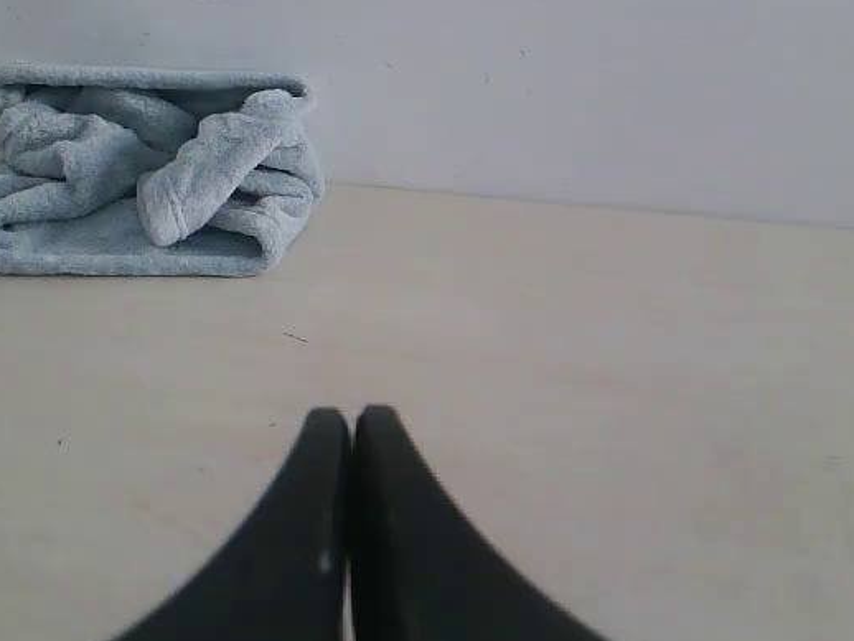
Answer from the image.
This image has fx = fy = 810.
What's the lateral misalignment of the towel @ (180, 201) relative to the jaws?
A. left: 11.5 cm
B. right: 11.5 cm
A. left: 11.5 cm
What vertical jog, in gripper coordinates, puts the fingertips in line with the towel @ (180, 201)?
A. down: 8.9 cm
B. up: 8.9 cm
A. down: 8.9 cm
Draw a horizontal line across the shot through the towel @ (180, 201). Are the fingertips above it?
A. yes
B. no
B. no
